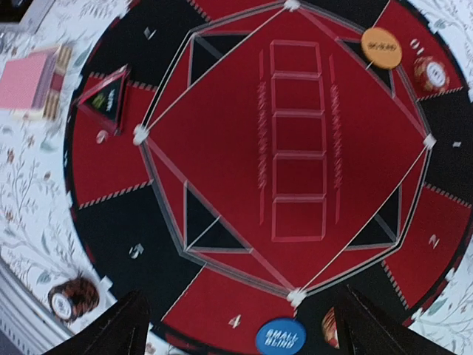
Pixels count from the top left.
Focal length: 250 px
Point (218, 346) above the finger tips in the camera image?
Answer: no
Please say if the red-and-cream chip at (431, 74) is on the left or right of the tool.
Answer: right
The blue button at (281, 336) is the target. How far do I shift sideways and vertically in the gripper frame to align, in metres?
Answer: 0.041 m right; 0.139 m down
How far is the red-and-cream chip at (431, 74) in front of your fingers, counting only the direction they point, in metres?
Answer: approximately 0.157 m
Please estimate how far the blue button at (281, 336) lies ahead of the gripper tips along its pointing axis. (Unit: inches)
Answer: approximately 2.3 in
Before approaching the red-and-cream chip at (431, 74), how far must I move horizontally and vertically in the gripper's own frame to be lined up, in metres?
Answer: 0.200 m right; 0.100 m up
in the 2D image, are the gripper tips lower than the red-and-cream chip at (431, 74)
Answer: yes
